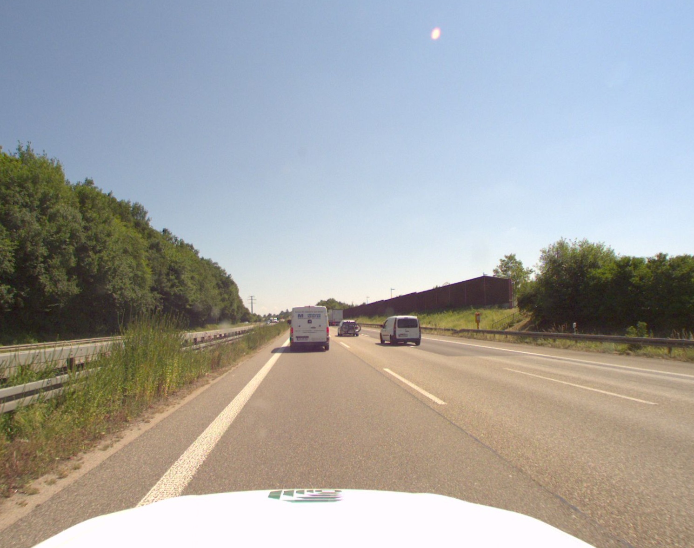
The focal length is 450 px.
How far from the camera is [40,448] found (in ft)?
14.5

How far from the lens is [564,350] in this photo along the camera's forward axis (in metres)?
22.5

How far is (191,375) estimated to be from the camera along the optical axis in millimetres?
10918

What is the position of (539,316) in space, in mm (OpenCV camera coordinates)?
(13734, 3223, 34317)

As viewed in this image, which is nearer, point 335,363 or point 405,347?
point 335,363

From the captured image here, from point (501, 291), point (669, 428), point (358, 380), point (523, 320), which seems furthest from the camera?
point (501, 291)

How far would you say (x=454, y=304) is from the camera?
214 ft

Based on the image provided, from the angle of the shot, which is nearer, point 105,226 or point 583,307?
point 583,307

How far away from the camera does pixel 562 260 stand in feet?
103

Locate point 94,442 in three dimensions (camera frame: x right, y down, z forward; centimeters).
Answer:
(-329, 216, 538)

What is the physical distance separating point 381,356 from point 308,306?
14.6 feet

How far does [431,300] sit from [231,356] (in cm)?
6173

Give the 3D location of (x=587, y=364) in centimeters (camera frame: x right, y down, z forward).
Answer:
(798, 306, 1589)

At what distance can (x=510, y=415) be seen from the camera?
24.1 ft

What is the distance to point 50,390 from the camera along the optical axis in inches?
225

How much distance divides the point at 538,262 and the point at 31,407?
3210 cm

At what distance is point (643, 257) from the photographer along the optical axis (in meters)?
26.4

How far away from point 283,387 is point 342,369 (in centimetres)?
423

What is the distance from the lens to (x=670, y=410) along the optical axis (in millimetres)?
7905

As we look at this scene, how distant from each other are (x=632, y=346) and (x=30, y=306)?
4460cm

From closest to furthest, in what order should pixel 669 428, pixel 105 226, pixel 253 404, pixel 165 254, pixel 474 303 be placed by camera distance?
pixel 669 428
pixel 253 404
pixel 105 226
pixel 474 303
pixel 165 254

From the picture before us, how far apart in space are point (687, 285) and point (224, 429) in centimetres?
2333
